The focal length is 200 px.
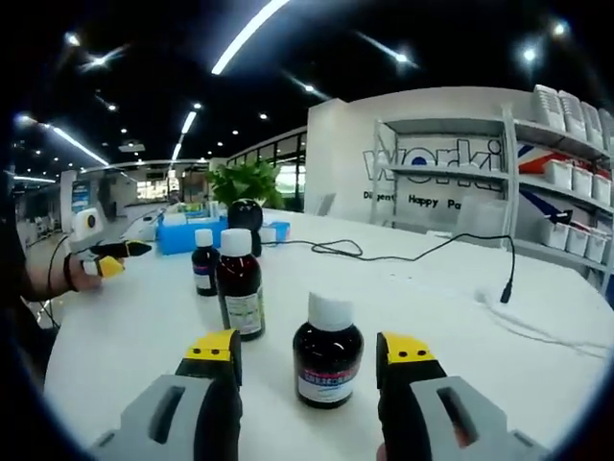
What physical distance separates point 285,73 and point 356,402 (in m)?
3.481

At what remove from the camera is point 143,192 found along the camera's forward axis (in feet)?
14.216

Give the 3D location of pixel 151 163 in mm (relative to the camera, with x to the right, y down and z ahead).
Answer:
(-5125, -2306, 4488)

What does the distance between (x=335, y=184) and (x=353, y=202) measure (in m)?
0.415

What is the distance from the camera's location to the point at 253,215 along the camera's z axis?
0.447 meters

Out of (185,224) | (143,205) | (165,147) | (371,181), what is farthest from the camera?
(165,147)

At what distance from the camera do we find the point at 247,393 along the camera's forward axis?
0.123 metres

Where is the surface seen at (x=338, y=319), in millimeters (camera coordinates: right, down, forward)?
(13, 45, 105)

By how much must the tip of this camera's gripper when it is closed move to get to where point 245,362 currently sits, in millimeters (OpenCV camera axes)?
(-78, 64, 31)

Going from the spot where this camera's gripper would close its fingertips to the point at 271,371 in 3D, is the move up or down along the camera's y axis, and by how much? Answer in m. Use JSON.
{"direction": "down", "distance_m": 0.066}

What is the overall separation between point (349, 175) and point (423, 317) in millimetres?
3066

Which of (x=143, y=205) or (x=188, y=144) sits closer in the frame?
(x=143, y=205)

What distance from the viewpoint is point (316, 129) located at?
126.18 inches

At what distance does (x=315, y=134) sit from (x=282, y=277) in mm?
3424

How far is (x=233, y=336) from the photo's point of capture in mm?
91

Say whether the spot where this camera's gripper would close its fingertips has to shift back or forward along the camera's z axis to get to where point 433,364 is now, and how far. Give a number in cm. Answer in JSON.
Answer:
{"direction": "back", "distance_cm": 6.5}

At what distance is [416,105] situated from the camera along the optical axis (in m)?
2.061

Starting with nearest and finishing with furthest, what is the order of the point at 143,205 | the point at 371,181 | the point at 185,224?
the point at 185,224, the point at 371,181, the point at 143,205

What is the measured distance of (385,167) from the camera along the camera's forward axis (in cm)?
211.0

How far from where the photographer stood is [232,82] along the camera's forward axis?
2411 mm

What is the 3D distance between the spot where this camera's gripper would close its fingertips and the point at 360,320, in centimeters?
12.9

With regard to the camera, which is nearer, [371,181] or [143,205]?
[371,181]

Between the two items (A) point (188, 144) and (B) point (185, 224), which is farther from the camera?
(A) point (188, 144)

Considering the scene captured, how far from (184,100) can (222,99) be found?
77.4cm

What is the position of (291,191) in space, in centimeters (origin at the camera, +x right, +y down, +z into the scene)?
(-57.0, -109.6, 475.4)

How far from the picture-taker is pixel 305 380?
0.362 ft

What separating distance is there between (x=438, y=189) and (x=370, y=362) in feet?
8.277
